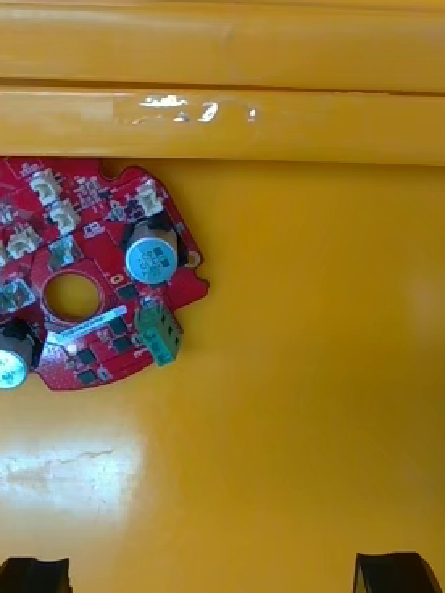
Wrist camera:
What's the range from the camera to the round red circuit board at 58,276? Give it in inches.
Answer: The depth is 8.5 in.
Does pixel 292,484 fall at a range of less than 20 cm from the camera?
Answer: no
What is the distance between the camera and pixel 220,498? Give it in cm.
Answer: Pixel 220,498 sits about 25.8 cm away.
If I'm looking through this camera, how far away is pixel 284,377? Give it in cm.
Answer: 23.6 cm from the camera.
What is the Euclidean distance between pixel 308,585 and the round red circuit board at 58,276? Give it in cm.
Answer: Estimated: 17.2 cm.
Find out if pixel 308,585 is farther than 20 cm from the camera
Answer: yes
